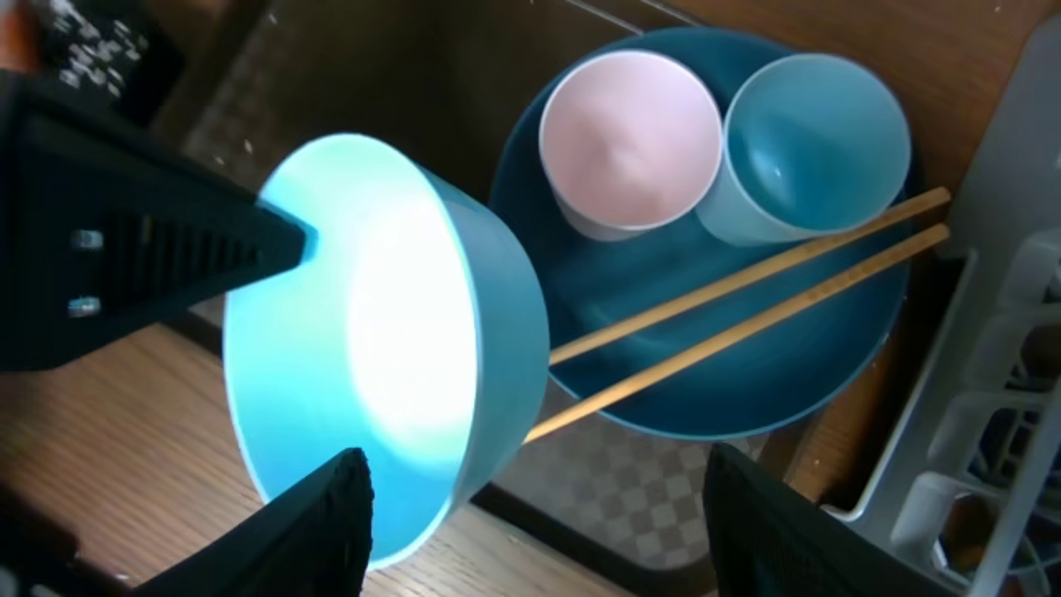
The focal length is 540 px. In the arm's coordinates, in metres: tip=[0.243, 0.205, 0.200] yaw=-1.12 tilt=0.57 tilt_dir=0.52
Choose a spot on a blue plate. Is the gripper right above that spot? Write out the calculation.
Blue plate: at (768, 380)
Spot straight below the gripper: (543, 421)
Error right in the image ~ 0.116 m
Error up in the image ~ 0.018 m
Image right, in the arm's axes = (cos(yaw), sin(yaw)) = (cos(-1.12), sin(-1.12)) = (0.436, -0.900)
Image up, in the arm's axes = (-sin(yaw), cos(yaw)) = (0.900, 0.436)
Move = error right * image right + error up * image up = 0.116 * (0.436, -0.900) + 0.018 * (0.900, 0.436) = (0.067, -0.097) m
New position = tip + move = (0.243, 0.205) + (0.067, -0.097) = (0.310, 0.108) m
Length of the move = sqrt(0.067**2 + (-0.097)**2) = 0.118 m
Lined up (within 0.02 m)? 0.118 >= 0.02, so no
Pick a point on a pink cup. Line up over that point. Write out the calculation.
Pink cup: at (632, 121)
Spot straight below the gripper: (543, 421)
Error right in the image ~ 0.044 m
Error up in the image ~ 0.142 m
Image right, in the arm's axes = (cos(yaw), sin(yaw)) = (cos(-1.12), sin(-1.12)) = (0.436, -0.900)
Image up, in the arm's axes = (-sin(yaw), cos(yaw)) = (0.900, 0.436)
Move = error right * image right + error up * image up = 0.044 * (0.436, -0.900) + 0.142 * (0.900, 0.436) = (0.147, 0.022) m
New position = tip + move = (0.243, 0.205) + (0.147, 0.022) = (0.390, 0.227) m
Length of the move = sqrt(0.147**2 + 0.022**2) = 0.149 m
Lined up to begin with (within 0.02 m)? 0.149 >= 0.02, so no
